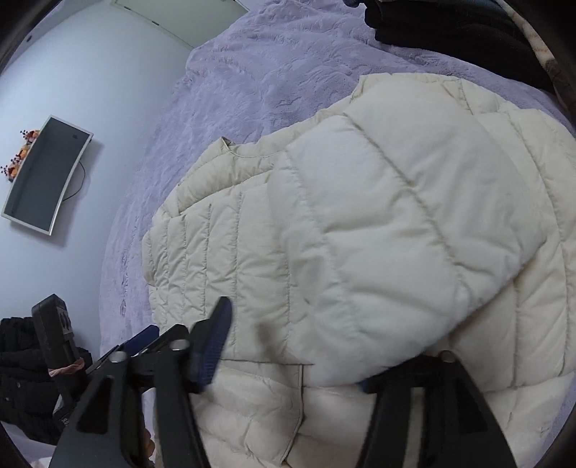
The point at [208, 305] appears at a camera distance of 15.4 cm.
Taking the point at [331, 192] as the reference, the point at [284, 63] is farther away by 16.3 cm.
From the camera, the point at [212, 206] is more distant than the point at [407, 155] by 10.1 cm.
